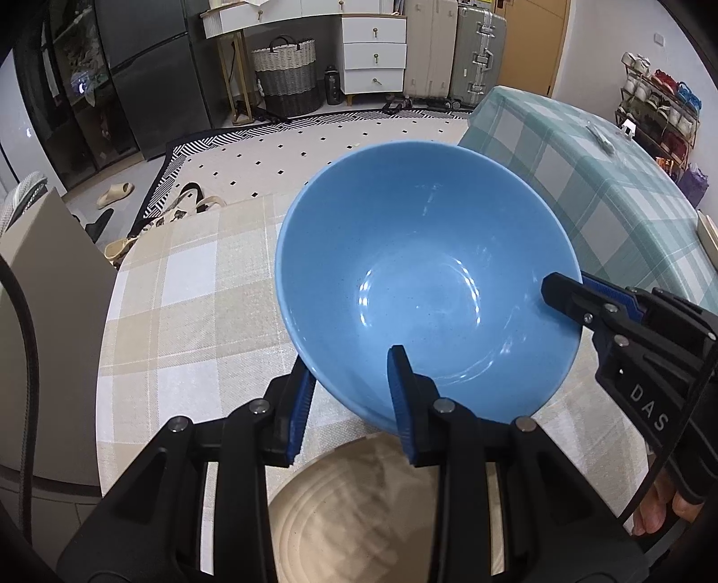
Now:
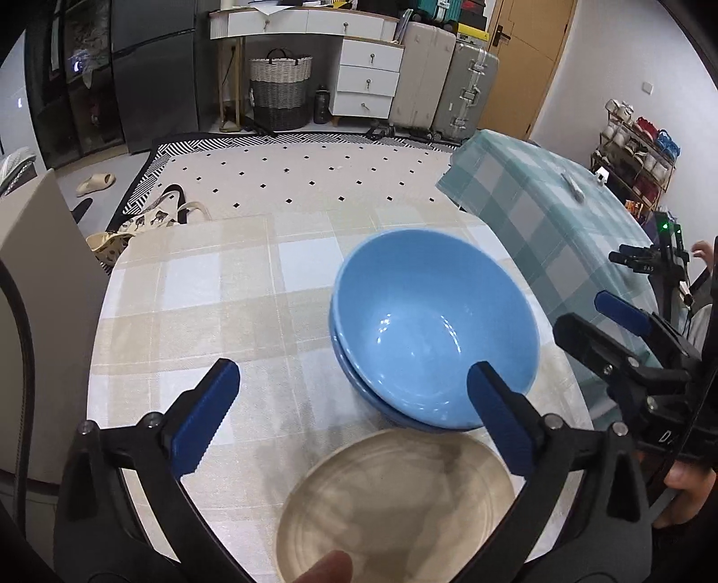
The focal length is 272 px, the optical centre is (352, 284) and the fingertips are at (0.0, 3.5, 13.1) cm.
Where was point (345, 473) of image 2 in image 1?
[332, 484]
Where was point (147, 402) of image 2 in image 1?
[146, 400]
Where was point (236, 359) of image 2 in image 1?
[231, 351]
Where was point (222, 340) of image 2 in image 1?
[219, 331]
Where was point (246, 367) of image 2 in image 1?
[240, 359]
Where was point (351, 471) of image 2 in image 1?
[338, 481]
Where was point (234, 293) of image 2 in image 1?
[231, 281]
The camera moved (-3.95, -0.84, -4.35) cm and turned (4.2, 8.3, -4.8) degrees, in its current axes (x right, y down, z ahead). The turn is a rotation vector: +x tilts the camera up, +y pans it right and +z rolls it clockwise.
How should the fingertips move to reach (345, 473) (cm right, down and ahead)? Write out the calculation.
In image 1: (332, 484)
Lens distortion: large, but it mostly cancels out here
With the camera's turn undone = (332, 484) rotated by (-4.2, -8.3, 4.8) degrees = (270, 518)
Shift in x = 270 − 345 = -75 px
Pixels from centre = 270 − 352 = -82 px
Depth = (focal length × move right − pixels from centre × move ahead) / shift = (272 × (-3.95) − (-82) × (-4.35)) / (-75) = (-1074.4 − 356.7) / (-75) = -1431.1 / (-75) = 19.1 cm
Right of the camera ≈ -0.6 cm
Down from the camera ≈ 16.1 cm
From the fingertips = (right, down, depth) − fingertips = (-0.6, 16.1, 19.1) − (0.0, 3.5, 13.1) = (-0.6, 12.6, 6.0) cm
If I closed now, would that point be between the fingertips? no
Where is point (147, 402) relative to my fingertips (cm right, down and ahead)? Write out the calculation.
In image 1: (146, 400)
Lens distortion: too large to triangulate
Depth by eye ≈ 21.6 cm
Right of the camera ≈ -22.8 cm
Down from the camera ≈ 13.1 cm
From the fingertips = (right, down, depth) − fingertips = (-22.8, 13.1, 21.6) − (0.0, 3.5, 13.1) = (-22.8, 9.6, 8.5) cm
If I closed now, would that point be between the fingertips? no
